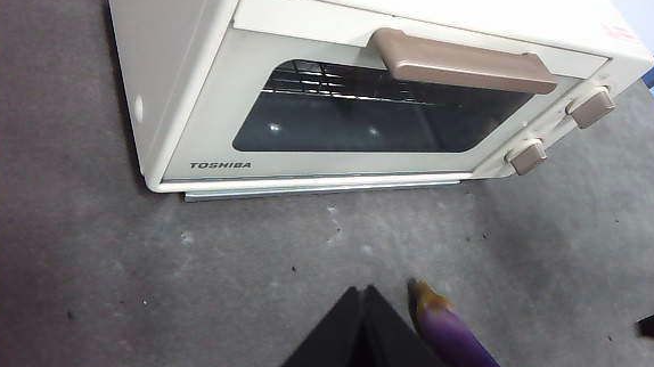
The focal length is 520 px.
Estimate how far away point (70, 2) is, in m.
0.422
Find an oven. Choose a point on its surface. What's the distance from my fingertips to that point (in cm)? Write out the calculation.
Where the fingertips would meet: at (367, 300), depth ≈ 12.3 cm
Oven: at (366, 51), depth ≈ 28.5 cm
Ahead = object depth − fingertip depth = 28.5 − 12.3 = 16.2 cm
Right of the fingertips ≈ 0.1 cm
Down from the fingertips ≈ -9.8 cm
Distance = √(ahead² + right² + down²) = √(16.2² + 0.1² + (-9.8)²) = 18.9 cm
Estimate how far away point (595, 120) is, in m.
0.438
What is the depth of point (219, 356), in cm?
32.7
